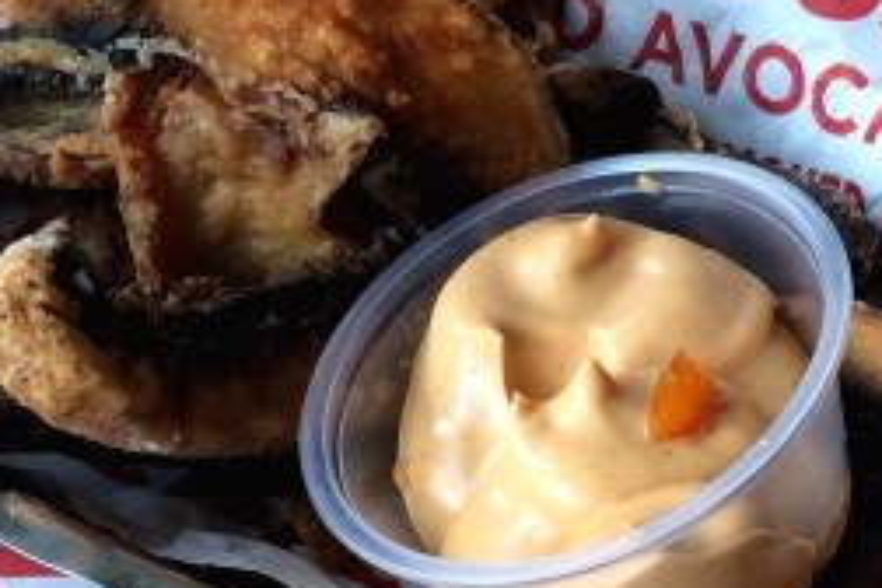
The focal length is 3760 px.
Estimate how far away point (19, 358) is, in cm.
42.6
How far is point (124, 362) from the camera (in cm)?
43.4
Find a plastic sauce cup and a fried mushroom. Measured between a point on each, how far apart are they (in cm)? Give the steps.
Plastic sauce cup: pixel (673, 551), depth ~ 42.3 cm
Fried mushroom: pixel (194, 12), depth ~ 45.5 cm
Difference in the image plane ~ 8.6 cm
Depth difference = 45.5 - 42.3 = 3.2 cm
Total distance = sqrt(difference in the image plane**2 + depth difference**2) = sqrt(8.6**2 + 3.2**2) = 9.2 cm
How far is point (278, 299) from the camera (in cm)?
45.2
